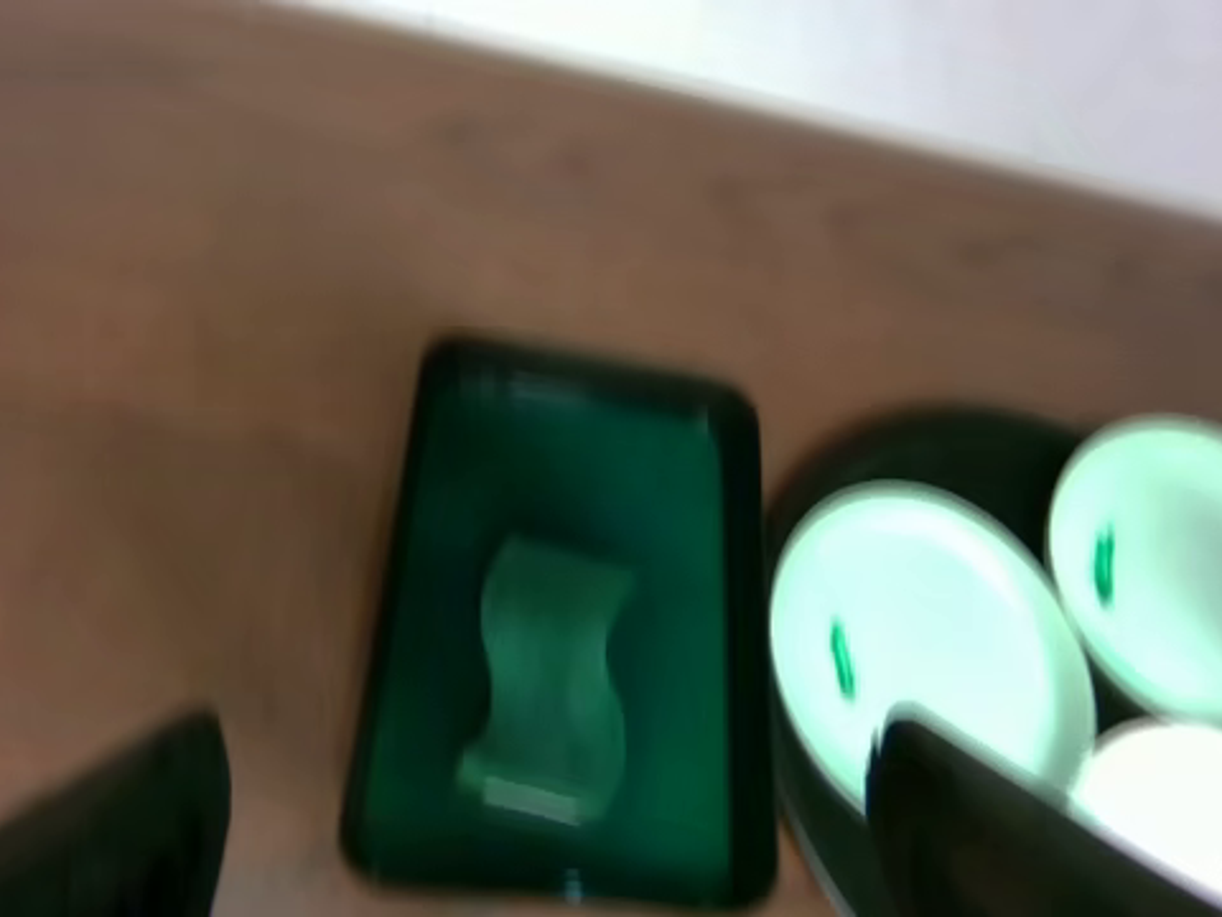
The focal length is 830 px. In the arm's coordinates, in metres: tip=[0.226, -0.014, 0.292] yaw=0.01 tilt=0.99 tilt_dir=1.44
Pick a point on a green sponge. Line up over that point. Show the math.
Green sponge: at (540, 765)
Where the gripper would land: (395, 879)
Offset right in the image ~ 0.056 m
Offset up in the image ~ 0.044 m
Image right, in the arm's axes = (cos(yaw), sin(yaw)) = (cos(0.01), sin(0.01)) = (1.000, 0.010)
Image up, in the arm's axes = (-sin(yaw), cos(yaw)) = (-0.010, 1.000)
Move = offset right * image right + offset up * image up = 0.056 * (1.000, 0.010) + 0.044 * (-0.010, 1.000) = (0.056, 0.045) m
New position = tip + move = (0.226, -0.014) + (0.056, 0.045) = (0.282, 0.031) m
Length of the move = sqrt(0.056**2 + 0.045**2) = 0.072 m
Lined up before the move (within 0.02 m)? 0.072 >= 0.02, so no
